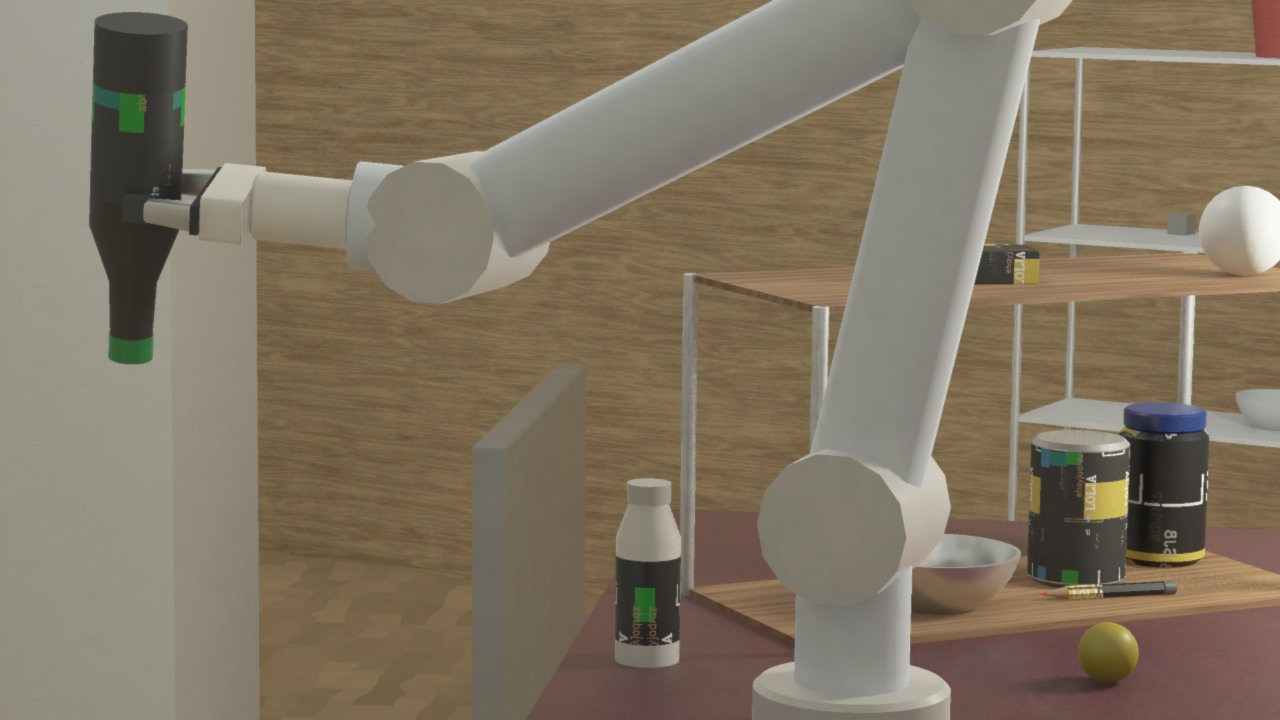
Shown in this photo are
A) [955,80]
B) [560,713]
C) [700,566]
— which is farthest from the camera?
[700,566]

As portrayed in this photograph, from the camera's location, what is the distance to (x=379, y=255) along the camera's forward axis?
1.941m

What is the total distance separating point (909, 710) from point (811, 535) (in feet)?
0.397

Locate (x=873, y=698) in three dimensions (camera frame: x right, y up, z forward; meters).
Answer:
(0.141, -0.204, 1.802)

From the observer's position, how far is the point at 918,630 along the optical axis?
2.105 metres

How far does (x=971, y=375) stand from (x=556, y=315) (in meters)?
0.777

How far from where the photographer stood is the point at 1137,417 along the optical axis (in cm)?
231.3

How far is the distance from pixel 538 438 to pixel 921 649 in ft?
6.140

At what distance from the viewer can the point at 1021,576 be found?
7.492 feet

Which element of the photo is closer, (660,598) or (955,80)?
(955,80)

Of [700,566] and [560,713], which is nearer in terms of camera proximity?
[560,713]

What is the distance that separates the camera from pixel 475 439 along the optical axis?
17.222 ft

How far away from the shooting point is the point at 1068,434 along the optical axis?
2271 mm

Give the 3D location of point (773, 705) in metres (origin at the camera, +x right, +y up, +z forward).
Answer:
(0.081, -0.209, 1.810)

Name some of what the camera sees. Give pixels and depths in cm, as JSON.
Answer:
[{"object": "pencil", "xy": [1114, 590], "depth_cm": 221.1}, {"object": "bottle", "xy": [135, 163], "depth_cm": 194.1}]

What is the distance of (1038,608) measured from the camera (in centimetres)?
217.7

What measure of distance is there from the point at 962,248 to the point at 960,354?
9.903 ft

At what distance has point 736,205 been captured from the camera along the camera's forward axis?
4933 millimetres
